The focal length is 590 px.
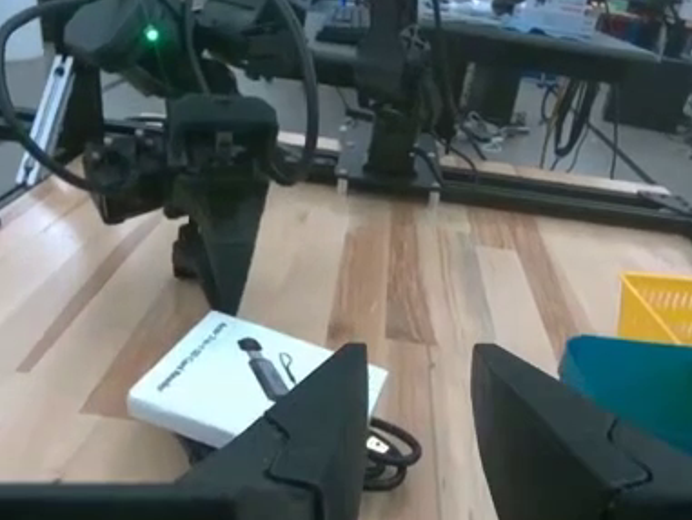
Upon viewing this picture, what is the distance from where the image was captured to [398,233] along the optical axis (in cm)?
61.0

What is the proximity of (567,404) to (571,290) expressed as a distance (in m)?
0.500

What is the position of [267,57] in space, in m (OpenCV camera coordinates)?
(-0.058, -0.152, 0.448)

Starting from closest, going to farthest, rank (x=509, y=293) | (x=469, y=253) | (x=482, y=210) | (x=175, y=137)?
(x=175, y=137) < (x=509, y=293) < (x=469, y=253) < (x=482, y=210)

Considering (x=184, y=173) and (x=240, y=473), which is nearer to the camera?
(x=240, y=473)

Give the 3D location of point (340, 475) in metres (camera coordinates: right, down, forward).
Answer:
(-0.001, 0.026, 0.072)

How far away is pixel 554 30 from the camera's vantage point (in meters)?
1.132

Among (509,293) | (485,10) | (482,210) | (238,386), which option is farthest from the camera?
(485,10)

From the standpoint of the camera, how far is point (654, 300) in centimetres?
46.4

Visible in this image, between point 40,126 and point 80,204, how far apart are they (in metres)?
0.114

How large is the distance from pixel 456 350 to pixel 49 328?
11.42 inches

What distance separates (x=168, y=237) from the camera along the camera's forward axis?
546mm

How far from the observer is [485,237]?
0.626 meters

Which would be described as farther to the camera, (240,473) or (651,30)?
(651,30)

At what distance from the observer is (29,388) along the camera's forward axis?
1.181 feet

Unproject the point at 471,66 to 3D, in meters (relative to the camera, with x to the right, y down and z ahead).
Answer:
(0.242, -0.372, 1.133)

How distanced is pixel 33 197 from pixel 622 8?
468.9 centimetres

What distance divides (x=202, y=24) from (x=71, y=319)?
229 millimetres

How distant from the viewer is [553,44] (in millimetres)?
1080

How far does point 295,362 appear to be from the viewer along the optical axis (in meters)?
0.339

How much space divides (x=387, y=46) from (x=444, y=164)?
0.190 m

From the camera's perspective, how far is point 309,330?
1.459ft
